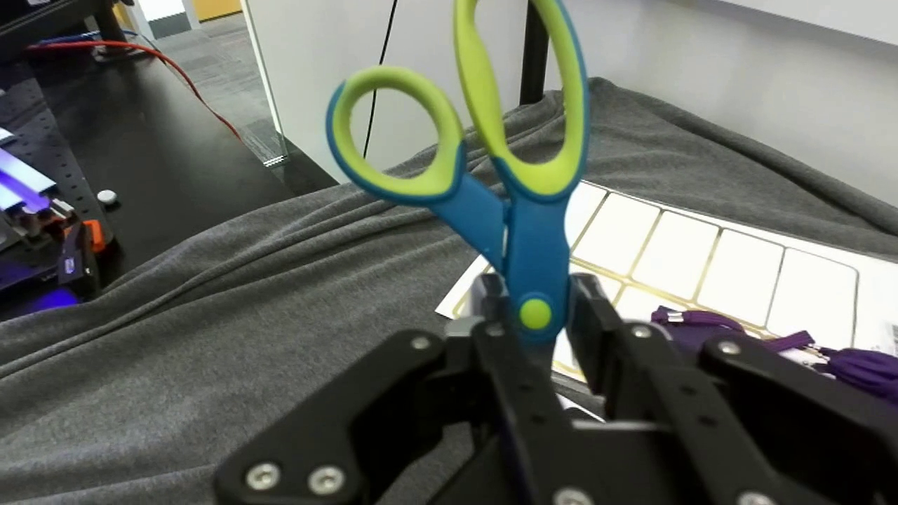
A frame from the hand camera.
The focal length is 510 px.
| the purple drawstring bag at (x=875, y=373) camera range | 11.9 inches |
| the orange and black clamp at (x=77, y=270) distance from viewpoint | 15.1 inches |
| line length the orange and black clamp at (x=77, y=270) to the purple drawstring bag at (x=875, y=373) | 21.1 inches |
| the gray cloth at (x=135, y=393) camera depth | 13.9 inches |
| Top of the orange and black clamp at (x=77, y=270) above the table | 1.7 inches |
